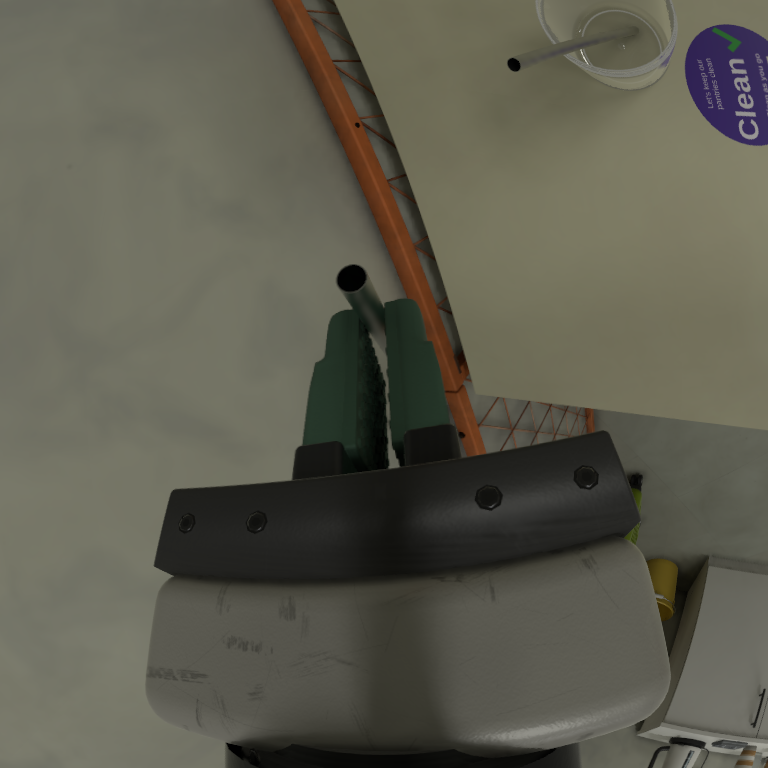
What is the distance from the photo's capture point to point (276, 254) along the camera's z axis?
38.6 centimetres

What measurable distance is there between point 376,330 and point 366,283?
30 millimetres

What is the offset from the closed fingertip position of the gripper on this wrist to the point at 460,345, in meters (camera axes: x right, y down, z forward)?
(0.132, -0.054, 0.513)

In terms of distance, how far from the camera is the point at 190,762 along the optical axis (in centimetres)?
28.2

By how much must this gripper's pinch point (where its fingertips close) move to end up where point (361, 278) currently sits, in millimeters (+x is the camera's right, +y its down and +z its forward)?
(-6, -15, -33)

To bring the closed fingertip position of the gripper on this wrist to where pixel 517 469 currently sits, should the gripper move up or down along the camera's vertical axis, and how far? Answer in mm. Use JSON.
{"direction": "down", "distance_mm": 28}

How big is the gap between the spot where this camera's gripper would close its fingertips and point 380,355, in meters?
0.377

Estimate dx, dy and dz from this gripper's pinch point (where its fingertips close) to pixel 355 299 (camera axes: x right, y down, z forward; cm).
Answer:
(-0.7, -0.8, -3.8)

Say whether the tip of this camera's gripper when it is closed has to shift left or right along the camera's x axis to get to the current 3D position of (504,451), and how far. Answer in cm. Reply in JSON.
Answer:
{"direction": "right", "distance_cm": 2.2}

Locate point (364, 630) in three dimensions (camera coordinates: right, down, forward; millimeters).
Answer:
(-3, 37, 49)

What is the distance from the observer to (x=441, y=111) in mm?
336

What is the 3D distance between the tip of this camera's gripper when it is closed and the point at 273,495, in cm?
7.3

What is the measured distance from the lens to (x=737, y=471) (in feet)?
3.144

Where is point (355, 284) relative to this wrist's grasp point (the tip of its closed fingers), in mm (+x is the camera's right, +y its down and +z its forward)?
(-8, -14, -30)

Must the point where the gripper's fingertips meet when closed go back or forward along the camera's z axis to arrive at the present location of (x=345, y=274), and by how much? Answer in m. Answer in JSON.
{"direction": "back", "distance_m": 0.037}

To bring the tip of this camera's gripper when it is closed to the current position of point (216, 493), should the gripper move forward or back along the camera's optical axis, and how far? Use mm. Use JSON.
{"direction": "back", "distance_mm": 58}

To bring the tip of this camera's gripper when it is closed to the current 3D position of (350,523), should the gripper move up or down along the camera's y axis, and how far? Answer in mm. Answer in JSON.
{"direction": "down", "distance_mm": 37}

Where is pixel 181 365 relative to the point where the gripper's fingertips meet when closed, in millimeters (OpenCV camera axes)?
(-190, -4, 190)
